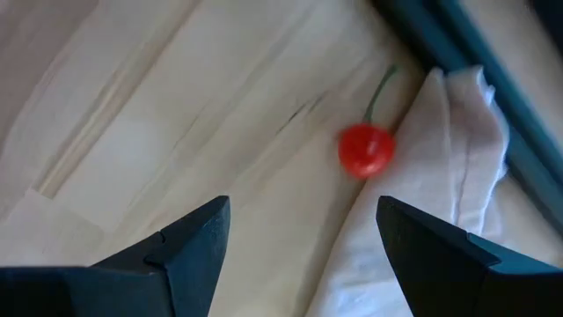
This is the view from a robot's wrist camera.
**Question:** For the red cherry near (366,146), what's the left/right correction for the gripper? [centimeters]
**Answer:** Right 2.9 cm.

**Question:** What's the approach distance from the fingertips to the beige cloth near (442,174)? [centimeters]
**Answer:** 2.0 cm.

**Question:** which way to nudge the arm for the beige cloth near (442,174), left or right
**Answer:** Right.

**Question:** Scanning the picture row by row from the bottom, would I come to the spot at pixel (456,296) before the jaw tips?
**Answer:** Yes.

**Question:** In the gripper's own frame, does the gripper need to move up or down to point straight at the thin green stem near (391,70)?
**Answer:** Up.

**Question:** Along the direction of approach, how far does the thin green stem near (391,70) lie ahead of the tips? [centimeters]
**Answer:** 4.9 cm.

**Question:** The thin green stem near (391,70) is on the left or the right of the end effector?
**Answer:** Right.

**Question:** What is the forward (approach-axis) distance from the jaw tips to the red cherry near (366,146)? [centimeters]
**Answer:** 3.5 cm.

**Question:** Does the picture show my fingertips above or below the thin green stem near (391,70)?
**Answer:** Below.

